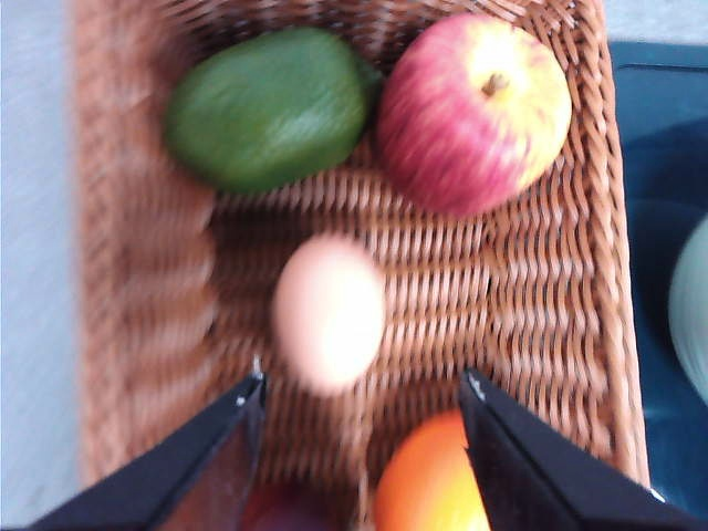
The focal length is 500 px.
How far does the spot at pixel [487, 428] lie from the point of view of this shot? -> 10.3 centimeters.
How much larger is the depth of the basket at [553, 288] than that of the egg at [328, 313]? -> 3.1 centimeters.
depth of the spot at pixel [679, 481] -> 26.8 centimeters.
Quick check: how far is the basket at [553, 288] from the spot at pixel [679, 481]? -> 14.5 centimeters.
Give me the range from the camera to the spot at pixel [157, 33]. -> 19.1 centimeters.
